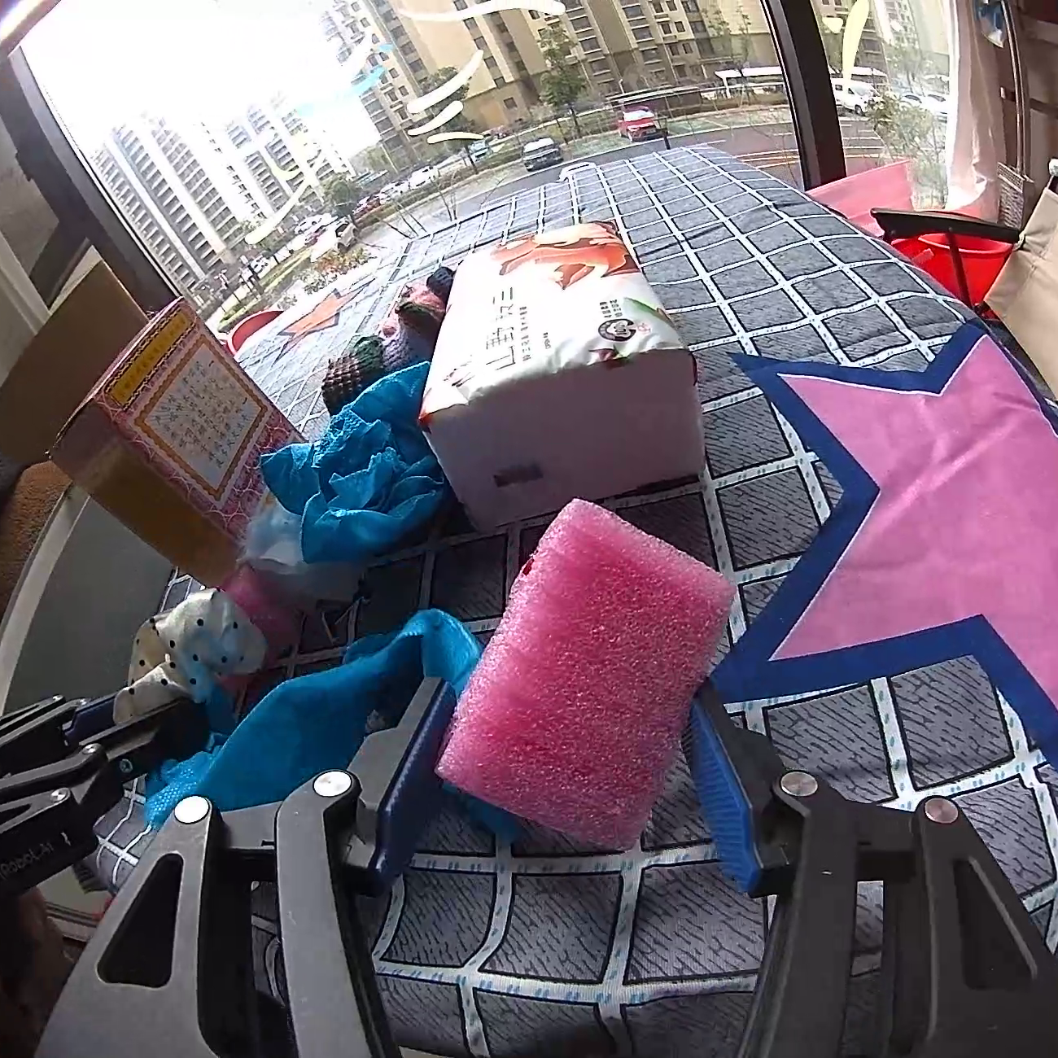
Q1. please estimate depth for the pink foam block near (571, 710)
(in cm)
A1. 9.8 cm.

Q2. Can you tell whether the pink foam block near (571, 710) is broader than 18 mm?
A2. Yes.

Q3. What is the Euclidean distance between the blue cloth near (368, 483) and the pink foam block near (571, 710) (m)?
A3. 0.110 m.

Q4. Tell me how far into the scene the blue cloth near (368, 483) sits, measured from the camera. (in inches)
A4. 6.4 in.

